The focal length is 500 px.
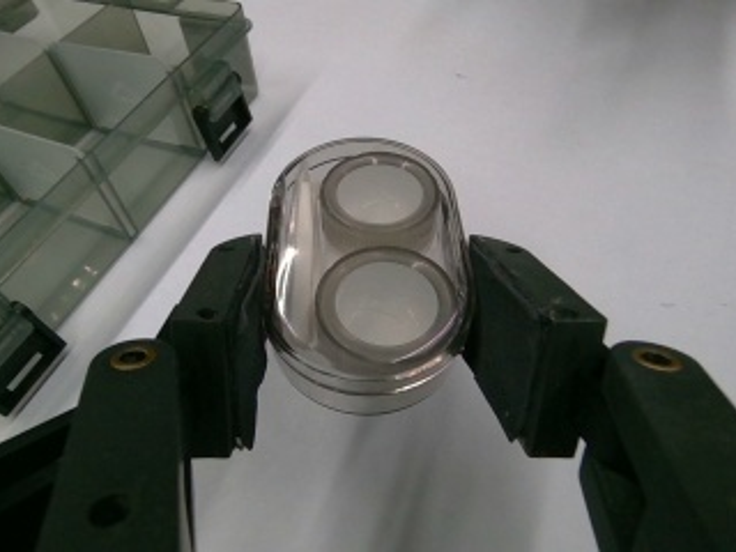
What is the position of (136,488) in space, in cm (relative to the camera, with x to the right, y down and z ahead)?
(-2.3, 2.1, 4.8)

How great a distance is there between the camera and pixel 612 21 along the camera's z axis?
25.3cm

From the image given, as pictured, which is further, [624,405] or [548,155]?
[548,155]

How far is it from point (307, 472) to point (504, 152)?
141mm

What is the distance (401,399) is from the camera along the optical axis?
83 millimetres

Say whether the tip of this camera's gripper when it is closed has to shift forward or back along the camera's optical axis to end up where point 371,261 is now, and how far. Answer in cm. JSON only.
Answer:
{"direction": "back", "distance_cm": 2.3}

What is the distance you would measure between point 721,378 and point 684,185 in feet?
0.25

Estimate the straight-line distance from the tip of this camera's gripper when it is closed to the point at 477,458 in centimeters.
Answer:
5.7

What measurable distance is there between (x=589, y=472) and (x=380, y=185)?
0.203 feet

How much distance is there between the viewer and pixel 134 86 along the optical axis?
0.19 metres

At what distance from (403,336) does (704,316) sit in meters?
0.12

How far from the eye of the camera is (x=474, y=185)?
19.1 centimetres

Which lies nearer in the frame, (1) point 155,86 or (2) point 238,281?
(2) point 238,281

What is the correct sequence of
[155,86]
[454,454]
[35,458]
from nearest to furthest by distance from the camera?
1. [35,458]
2. [454,454]
3. [155,86]

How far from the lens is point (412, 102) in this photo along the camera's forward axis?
0.22m

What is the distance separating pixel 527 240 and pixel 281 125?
116 millimetres

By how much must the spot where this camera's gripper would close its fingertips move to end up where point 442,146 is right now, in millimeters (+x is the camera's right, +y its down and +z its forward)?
(28, -55, 93)

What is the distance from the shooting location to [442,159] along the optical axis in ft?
0.66

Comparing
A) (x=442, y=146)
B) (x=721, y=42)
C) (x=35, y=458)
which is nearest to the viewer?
(x=35, y=458)

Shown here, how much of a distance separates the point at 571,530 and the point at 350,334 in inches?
3.26

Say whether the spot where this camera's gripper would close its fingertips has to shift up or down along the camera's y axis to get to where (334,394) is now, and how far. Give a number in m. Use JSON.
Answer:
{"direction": "down", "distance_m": 0.017}

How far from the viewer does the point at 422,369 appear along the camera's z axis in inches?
3.20

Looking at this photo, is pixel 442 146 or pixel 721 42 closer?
pixel 442 146

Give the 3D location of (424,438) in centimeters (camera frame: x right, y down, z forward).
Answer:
(1.5, 4.4, 13.6)

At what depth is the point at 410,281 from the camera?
0.09 metres

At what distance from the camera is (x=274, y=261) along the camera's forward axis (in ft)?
0.30

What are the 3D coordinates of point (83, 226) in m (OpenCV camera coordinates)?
(-0.093, -0.016, 0.156)
